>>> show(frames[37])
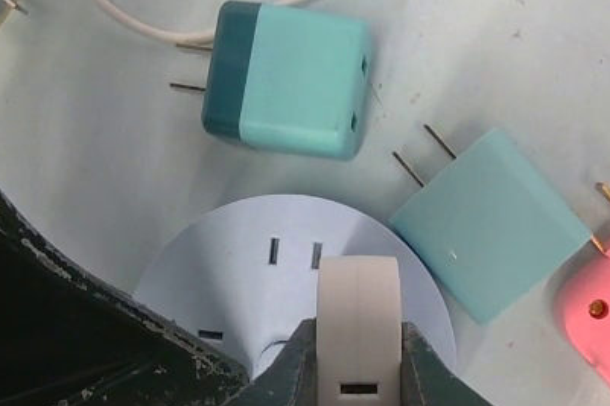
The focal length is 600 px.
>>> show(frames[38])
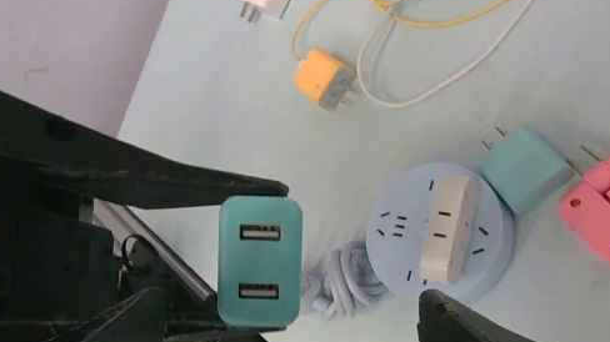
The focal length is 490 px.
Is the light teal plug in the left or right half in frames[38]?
right

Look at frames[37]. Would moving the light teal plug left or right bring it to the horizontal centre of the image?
left

